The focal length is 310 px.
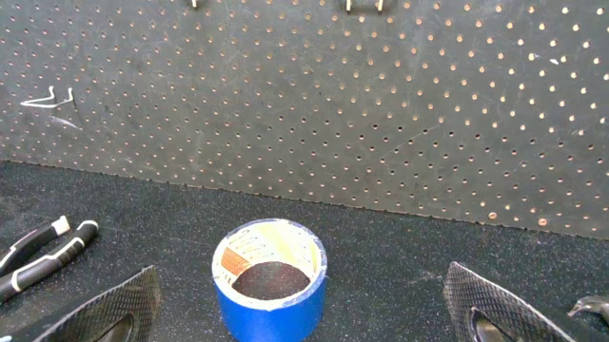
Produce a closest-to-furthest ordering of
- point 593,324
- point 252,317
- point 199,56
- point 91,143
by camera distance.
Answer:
point 252,317, point 593,324, point 199,56, point 91,143

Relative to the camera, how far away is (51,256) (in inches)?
11.21

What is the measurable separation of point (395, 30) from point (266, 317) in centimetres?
26.1

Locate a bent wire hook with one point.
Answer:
[50,97]

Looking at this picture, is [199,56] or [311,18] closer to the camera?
[311,18]

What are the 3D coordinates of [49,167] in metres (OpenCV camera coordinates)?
(-0.359, -0.009, 0.433)

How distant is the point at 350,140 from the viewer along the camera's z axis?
13.35 inches

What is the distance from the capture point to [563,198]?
312 millimetres

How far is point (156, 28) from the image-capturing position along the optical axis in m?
0.333

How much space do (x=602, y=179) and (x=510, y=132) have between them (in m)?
0.099

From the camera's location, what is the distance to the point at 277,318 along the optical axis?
0.199 meters

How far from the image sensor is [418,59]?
0.288 m

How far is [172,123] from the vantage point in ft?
1.272

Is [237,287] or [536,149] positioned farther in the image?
[536,149]

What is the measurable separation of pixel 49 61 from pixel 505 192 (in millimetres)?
555

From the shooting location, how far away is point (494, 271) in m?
0.280

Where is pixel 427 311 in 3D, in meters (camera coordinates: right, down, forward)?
(0.098, 0.110, 0.247)

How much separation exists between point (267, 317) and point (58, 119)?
1.396 ft

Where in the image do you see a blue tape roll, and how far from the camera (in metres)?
[271,279], 0.276 metres
